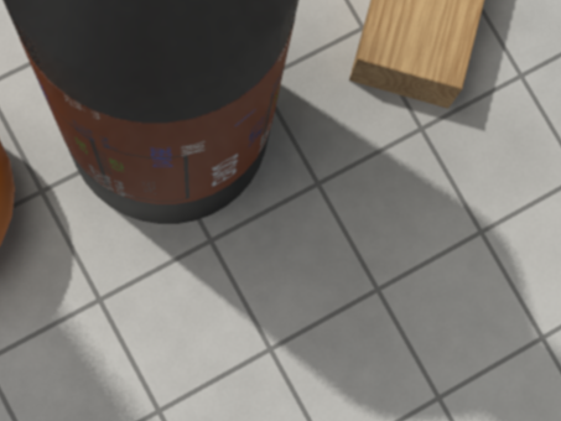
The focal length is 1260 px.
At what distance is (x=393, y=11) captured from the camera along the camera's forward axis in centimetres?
46.5

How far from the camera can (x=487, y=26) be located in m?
0.496

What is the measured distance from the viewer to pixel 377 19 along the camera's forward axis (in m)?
0.464

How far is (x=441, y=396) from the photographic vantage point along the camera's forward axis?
18.44 inches

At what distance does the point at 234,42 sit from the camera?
0.289 meters

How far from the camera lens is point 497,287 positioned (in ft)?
1.566

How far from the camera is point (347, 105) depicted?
1.597ft
